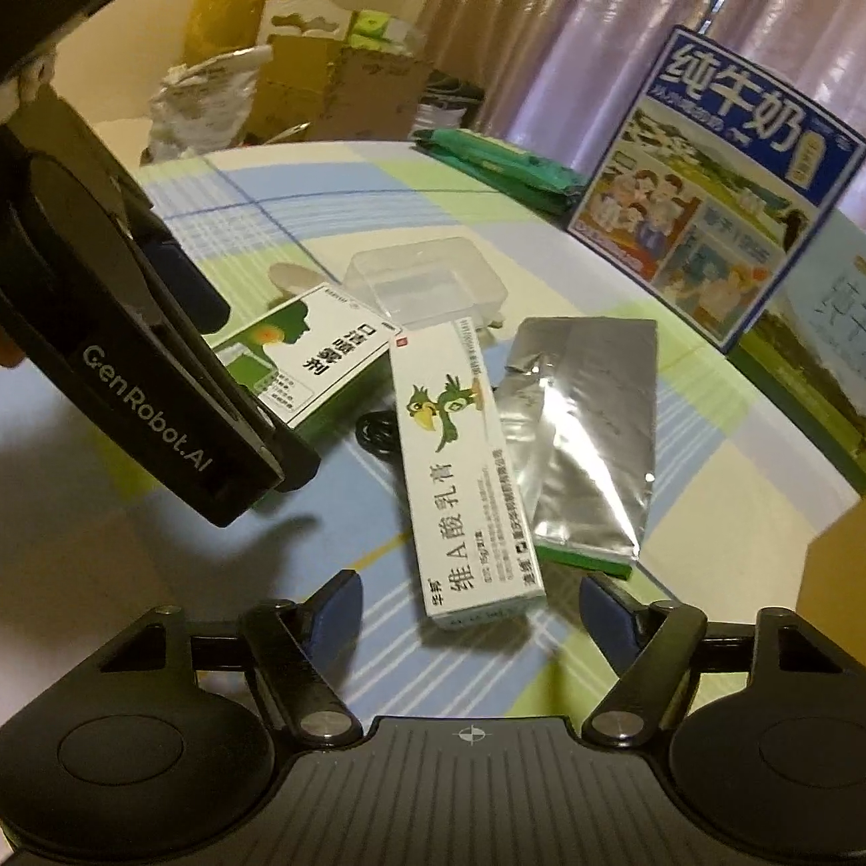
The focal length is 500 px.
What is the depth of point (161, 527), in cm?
15.6
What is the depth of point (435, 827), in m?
0.041
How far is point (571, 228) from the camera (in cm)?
50.6
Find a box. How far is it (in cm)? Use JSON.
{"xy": [477, 563], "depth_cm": 16.1}
